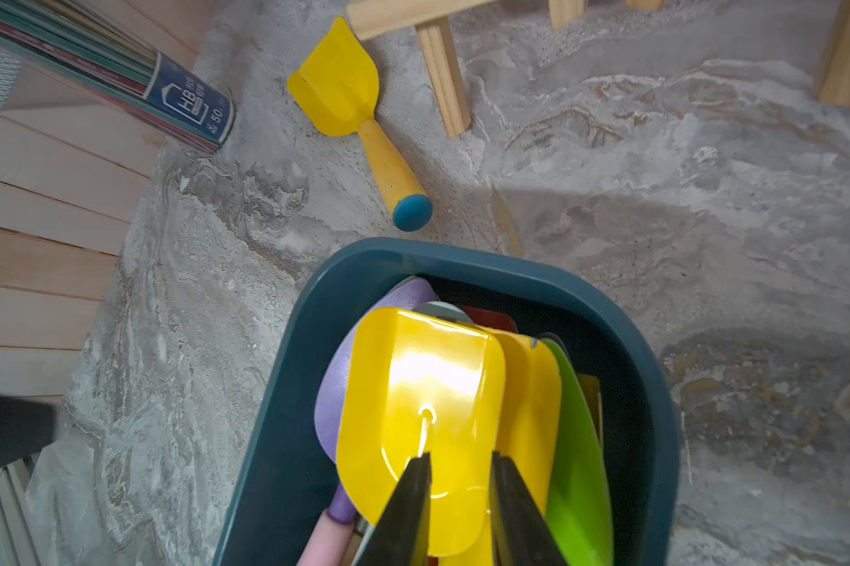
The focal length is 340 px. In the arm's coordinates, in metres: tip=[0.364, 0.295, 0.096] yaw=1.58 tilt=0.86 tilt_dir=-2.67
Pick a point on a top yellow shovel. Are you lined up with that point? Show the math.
Top yellow shovel: pixel (416, 401)
Where the gripper would land if it went straight down: (544, 437)
Error right in the picture: about -0.033 m
Error up in the picture: about 0.017 m
Picture right, in the arm's axes = (cos(yaw), sin(yaw)) = (cos(1.58), sin(1.58)) = (-0.009, 1.000)
Picture up, in the arm's axes = (-sin(yaw), cos(yaw)) = (-1.000, -0.009)
Move = error right * picture right + error up * picture up = -0.033 * (-0.009, 1.000) + 0.017 * (-1.000, -0.009) = (-0.017, -0.033) m
Goal = tip + move = (0.364, 0.295) + (-0.017, -0.033) = (0.347, 0.262) m
Distance to move = sqrt((-0.017)^2 + (-0.033)^2) = 0.037 m
Lined up (within 0.02 m)? 0.037 >= 0.02, so no
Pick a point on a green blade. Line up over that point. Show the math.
Green blade: pixel (576, 454)
Where the gripper would land if it went straight down: (544, 437)
Error right in the picture: about 0.024 m
Error up in the picture: about 0.003 m
Picture right, in the arm's axes = (cos(yaw), sin(yaw)) = (cos(1.58), sin(1.58)) = (-0.009, 1.000)
Picture up, in the arm's axes = (-sin(yaw), cos(yaw)) = (-1.000, -0.009)
Move = error right * picture right + error up * picture up = 0.024 * (-0.009, 1.000) + 0.003 * (-1.000, -0.009) = (-0.003, 0.024) m
Goal = tip + move = (0.364, 0.295) + (-0.003, 0.024) = (0.361, 0.319) m
Distance to move = sqrt((-0.003)^2 + 0.024^2) = 0.024 m
Lined up already (within 0.02 m)? 0.024 >= 0.02, so no
